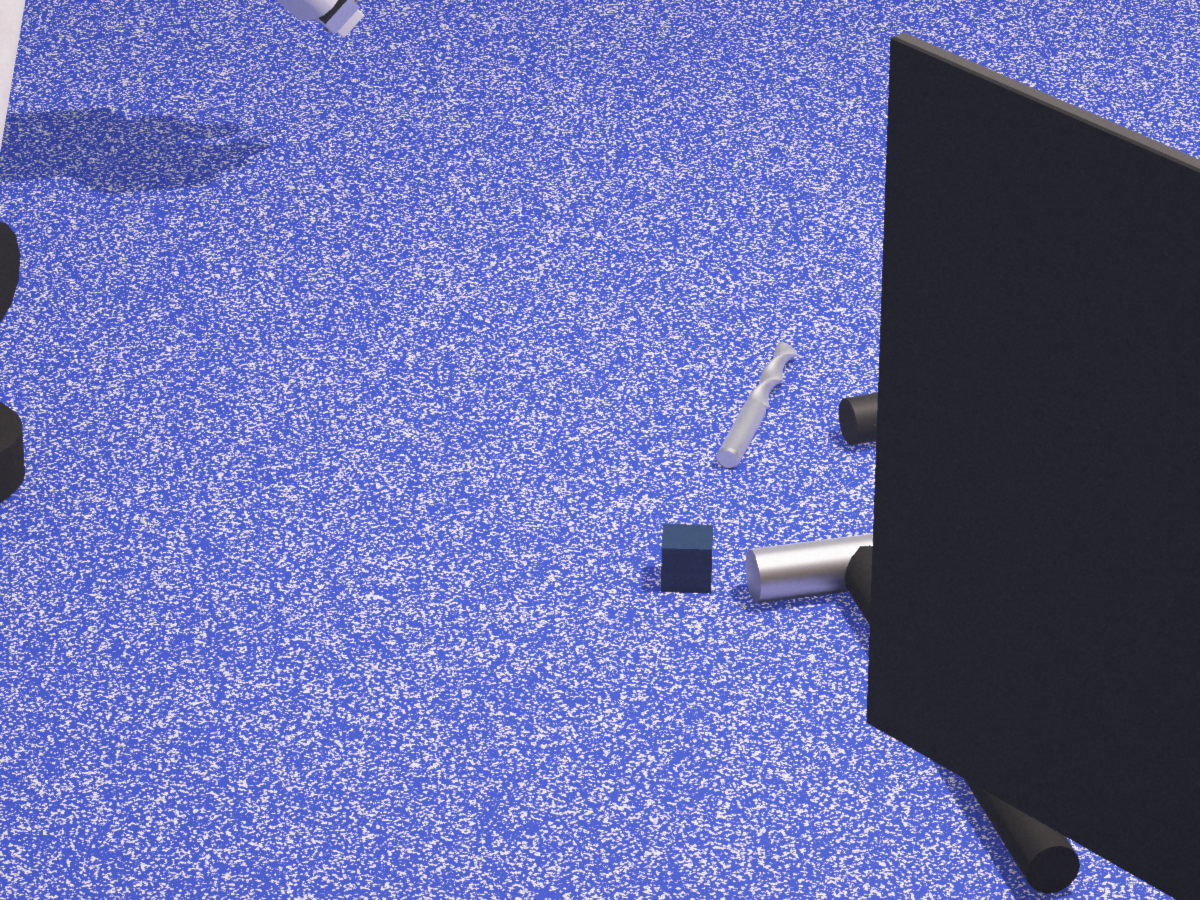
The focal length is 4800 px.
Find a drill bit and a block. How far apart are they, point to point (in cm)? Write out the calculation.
Drill bit: pixel (754, 409), depth ≈ 249.7 cm
Block: pixel (686, 558), depth ≈ 234.4 cm
Gap in the image plane ≈ 8.3 cm
Depth gap = 249.7 - 234.4 = 15.3 cm
Total distance = sqrt(gap in the image plane^2 + depth gap^2) = sqrt(8.3^2 + 15.3^2) = 17.4 cm
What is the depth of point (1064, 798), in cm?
199.3
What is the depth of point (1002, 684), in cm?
200.0
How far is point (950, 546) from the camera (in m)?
1.998
